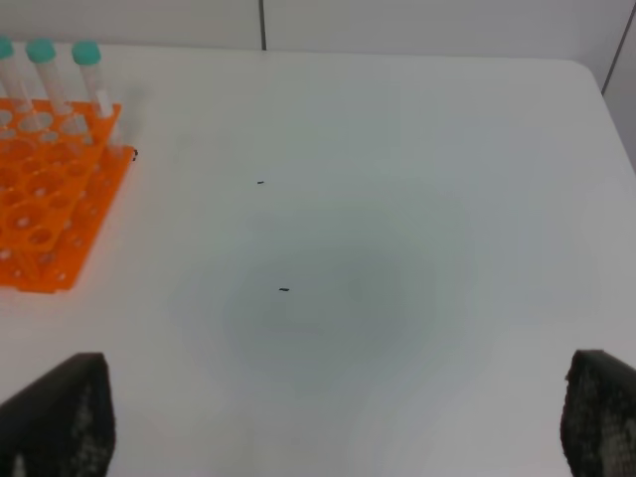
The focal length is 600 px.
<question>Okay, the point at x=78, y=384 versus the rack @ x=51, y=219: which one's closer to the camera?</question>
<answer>the point at x=78, y=384</answer>
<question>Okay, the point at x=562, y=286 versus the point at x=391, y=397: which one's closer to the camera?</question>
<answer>the point at x=391, y=397</answer>
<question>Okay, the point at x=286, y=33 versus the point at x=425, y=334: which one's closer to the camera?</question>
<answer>the point at x=425, y=334</answer>
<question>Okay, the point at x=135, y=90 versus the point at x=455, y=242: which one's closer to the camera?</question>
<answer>the point at x=455, y=242</answer>
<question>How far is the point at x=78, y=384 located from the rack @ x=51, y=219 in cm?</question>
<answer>37.3cm</answer>
